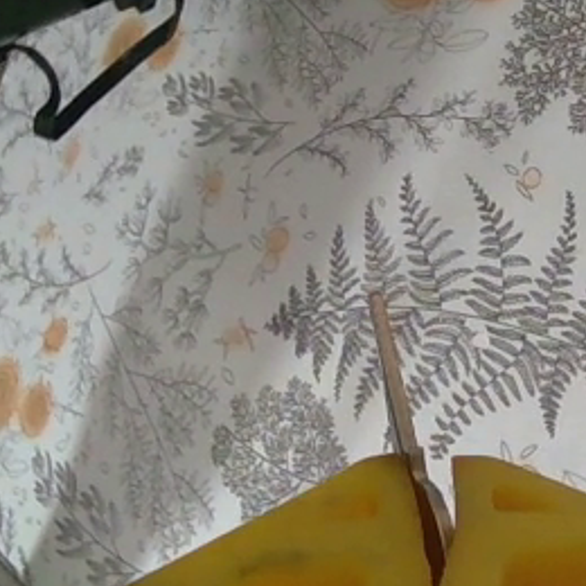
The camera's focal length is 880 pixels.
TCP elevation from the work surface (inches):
6.7
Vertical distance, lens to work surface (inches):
9.9
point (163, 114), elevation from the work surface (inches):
0.0
